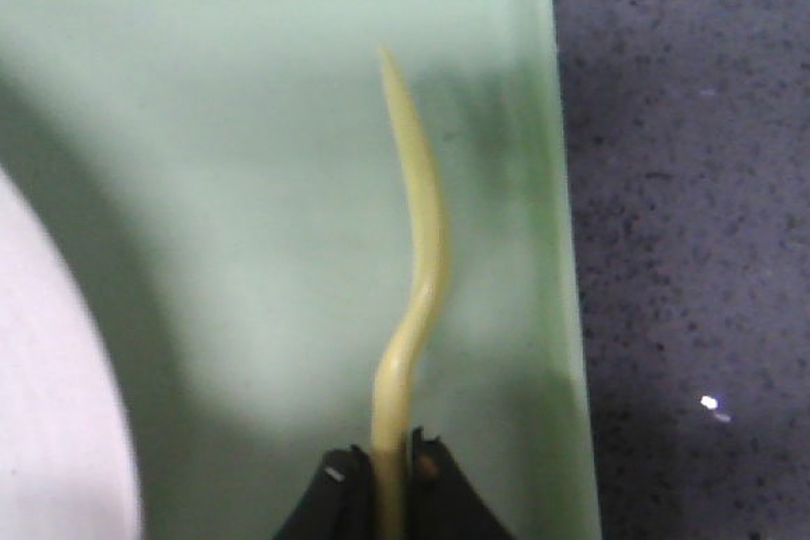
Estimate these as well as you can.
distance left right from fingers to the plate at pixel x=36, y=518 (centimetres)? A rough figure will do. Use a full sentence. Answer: To line the gripper up with the plate at pixel x=36, y=518, it needs to move 7 cm left.
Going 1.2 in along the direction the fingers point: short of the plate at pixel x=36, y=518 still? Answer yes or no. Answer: No
